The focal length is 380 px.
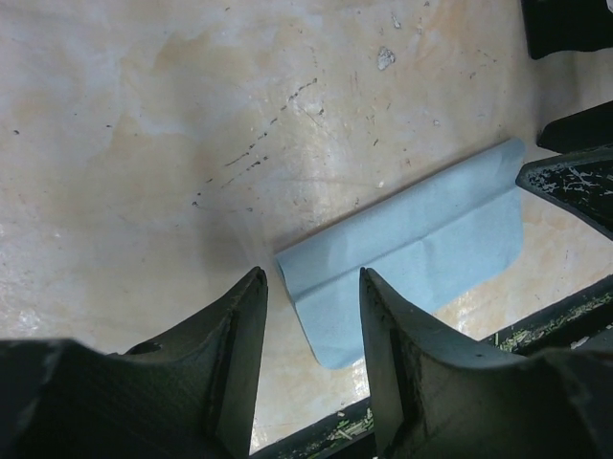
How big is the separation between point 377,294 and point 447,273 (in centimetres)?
9.9

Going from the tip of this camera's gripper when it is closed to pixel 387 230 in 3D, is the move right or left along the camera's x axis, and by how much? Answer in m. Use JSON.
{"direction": "right", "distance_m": 0.035}

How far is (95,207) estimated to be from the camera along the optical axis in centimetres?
12.8

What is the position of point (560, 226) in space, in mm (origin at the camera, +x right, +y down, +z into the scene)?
(151, -2, 225)

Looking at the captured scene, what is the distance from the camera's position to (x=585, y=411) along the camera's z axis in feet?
0.102

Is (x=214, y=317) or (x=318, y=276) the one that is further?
(x=318, y=276)

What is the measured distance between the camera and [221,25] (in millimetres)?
128

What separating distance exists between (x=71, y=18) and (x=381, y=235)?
140 millimetres

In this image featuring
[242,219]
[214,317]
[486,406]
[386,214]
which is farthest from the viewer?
[386,214]

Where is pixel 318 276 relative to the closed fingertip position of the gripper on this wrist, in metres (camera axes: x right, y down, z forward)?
(0.002, 0.002, 0.020)

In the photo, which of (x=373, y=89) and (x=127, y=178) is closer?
(x=127, y=178)

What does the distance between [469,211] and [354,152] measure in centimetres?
7.5

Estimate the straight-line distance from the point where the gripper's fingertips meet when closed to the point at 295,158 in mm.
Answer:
49

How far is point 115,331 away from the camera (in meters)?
0.142

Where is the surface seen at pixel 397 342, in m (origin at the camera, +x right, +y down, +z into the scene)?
(0.019, 0.025, 0.083)

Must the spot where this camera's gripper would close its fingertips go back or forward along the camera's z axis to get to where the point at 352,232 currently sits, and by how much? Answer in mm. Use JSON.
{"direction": "forward", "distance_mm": 20}

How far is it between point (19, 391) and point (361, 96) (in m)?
0.148

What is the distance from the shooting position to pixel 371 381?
4.77 inches

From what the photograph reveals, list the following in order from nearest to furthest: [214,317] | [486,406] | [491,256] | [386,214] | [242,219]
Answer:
[486,406] < [214,317] < [242,219] < [386,214] < [491,256]

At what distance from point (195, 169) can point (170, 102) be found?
2.4 centimetres

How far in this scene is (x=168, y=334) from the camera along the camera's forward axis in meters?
0.085

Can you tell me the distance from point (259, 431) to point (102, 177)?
13.5 cm

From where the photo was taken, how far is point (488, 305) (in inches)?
8.59

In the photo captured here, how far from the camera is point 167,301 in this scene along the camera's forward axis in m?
0.146

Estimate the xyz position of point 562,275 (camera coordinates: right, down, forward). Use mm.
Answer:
(162, 29, 238)

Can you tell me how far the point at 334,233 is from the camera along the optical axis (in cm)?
16.6

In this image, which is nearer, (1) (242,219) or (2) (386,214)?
(1) (242,219)
